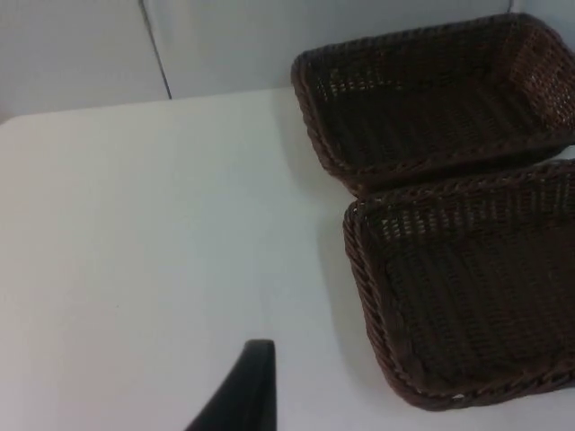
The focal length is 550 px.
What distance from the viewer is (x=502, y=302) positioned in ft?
1.575

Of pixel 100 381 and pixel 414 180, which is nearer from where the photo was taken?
pixel 100 381

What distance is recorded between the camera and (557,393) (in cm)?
44.7

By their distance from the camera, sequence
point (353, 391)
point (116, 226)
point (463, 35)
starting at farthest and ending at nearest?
point (463, 35)
point (116, 226)
point (353, 391)

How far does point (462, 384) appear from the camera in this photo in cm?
39.9

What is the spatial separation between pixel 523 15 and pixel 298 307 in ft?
1.352

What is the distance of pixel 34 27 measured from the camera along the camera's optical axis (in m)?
0.577

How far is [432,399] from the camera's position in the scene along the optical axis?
39.0cm

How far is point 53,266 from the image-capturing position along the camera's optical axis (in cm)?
54.3

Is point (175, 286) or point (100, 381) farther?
point (175, 286)

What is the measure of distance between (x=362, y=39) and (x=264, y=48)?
11.0 centimetres

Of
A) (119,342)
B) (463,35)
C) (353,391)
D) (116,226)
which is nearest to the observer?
(353,391)

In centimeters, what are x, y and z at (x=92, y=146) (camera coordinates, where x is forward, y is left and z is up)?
(63.6, 22.7, 9.1)

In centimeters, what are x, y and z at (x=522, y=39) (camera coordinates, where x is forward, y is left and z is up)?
(62.0, -25.8, 20.8)

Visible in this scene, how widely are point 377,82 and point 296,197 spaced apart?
17.3cm

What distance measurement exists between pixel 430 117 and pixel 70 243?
15.93 inches

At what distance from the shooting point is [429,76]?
0.638 meters

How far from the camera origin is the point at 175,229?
22.11 inches

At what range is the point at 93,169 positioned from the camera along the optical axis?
24.21 inches

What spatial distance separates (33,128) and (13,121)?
31 mm

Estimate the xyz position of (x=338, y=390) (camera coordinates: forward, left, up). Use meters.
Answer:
(0.458, -0.039, -0.136)

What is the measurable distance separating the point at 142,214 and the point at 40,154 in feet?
0.516
